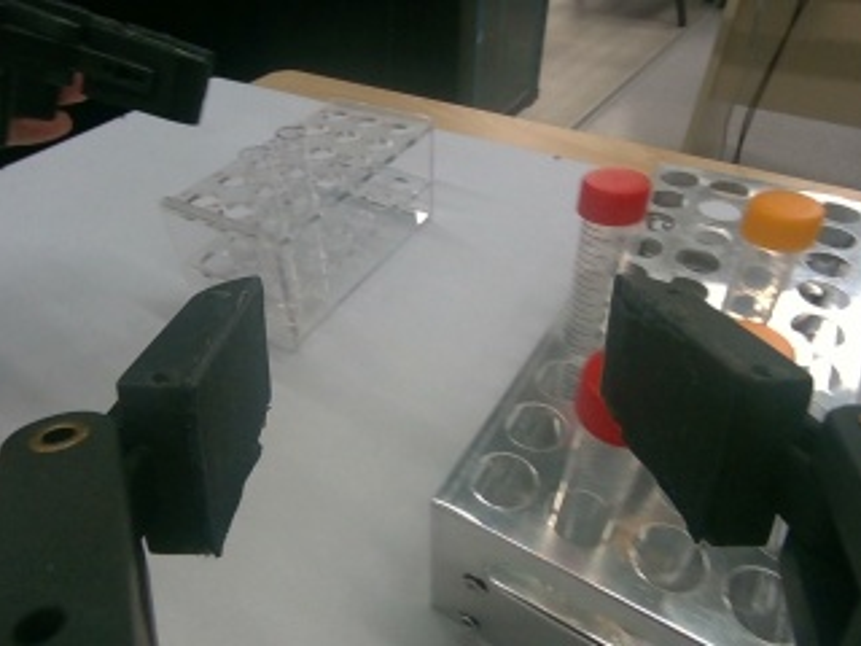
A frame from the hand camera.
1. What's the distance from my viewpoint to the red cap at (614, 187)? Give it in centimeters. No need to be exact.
18 cm
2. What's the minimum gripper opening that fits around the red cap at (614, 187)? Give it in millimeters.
20 mm
